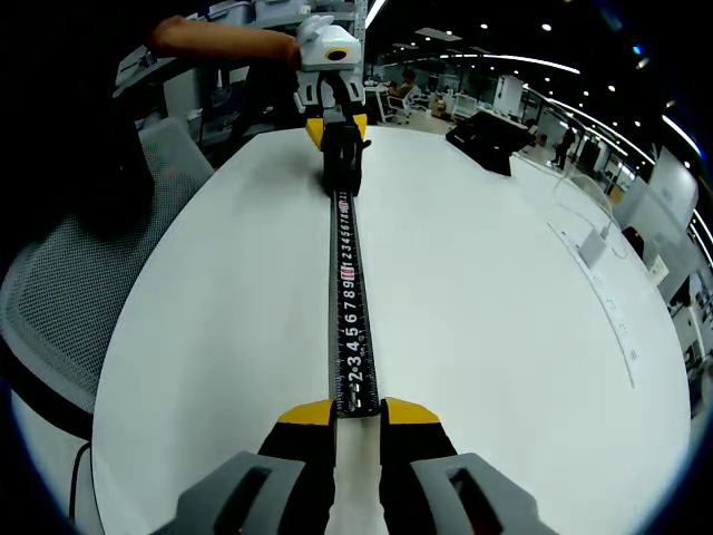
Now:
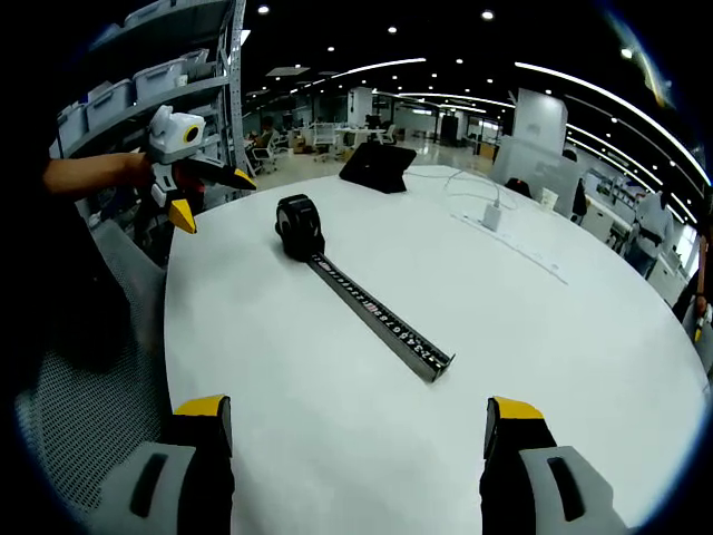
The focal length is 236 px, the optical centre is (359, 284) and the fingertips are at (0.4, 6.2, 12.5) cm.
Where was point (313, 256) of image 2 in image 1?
[340, 193]
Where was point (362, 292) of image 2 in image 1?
[355, 251]
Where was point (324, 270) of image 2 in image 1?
[338, 210]
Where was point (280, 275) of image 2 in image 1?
[299, 202]
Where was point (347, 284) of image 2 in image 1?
[347, 234]
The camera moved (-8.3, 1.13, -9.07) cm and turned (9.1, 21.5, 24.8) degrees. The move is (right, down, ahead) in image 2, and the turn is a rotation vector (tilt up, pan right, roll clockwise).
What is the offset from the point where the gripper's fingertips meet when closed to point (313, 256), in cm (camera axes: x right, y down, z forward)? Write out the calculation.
Same point in image 1: (340, 193)
Lens distortion: small
Corrected for the turn = (340, 193) rotated by (-9.1, -21.5, -24.8) degrees = (216, 262)
Shift in x = 216 − 313 = -97 px
Pixels from centre = 216 − 359 = -143 px
Depth = (focal length × move right − pixels from centre × move ahead) ÷ shift = (236 × (-8.3) − (-143) × (-9.07)) ÷ (-97) = (-1958.8 − 1297.01) ÷ (-97) = -3255.81 ÷ (-97) = 33.6 cm
Right of the camera = (x − centre x) × depth ÷ focal length = (313 − 359) × 33.6 ÷ 236 = -6.5 cm
Down from the camera = (y − centre y) × depth ÷ focal length = (256 − 284) × 33.6 ÷ 236 = -4.0 cm
Offset = (right, down, depth) − fingertips = (-6.5, -4.0, 33.6) − (0.4, 6.2, 12.5) = (-6.9, -10.2, 21.1) cm
Is that point where the fingertips would close? no
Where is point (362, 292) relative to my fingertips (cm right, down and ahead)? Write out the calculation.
Same point in image 1: (355, 251)
Lens distortion: small
Corrected for the turn = (355, 251) rotated by (-9.1, -21.5, -24.8) degrees = (258, 312)
Shift in x = 258 − 362 = -104 px
Pixels from centre = 258 − 359 = -101 px
Depth = (focal length × move right − pixels from centre × move ahead) ÷ shift = (236 × (-8.3) − (-101) × (-9.07)) ÷ (-104) = (-1958.8 − 916.07) ÷ (-104) = -2874.87 ÷ (-104) = 27.6 cm
Right of the camera = (x − centre x) × depth ÷ focal length = (362 − 359) × 27.6 ÷ 236 = 0.4 cm
Down from the camera = (y − centre y) × depth ÷ focal length = (292 − 284) × 27.6 ÷ 236 = 0.9 cm
Offset = (right, down, depth) − fingertips = (0.4, 0.9, 27.6) − (0.4, 6.2, 12.5) = (0.0, -5.3, 15.1) cm
Is that point where the fingertips would close? no
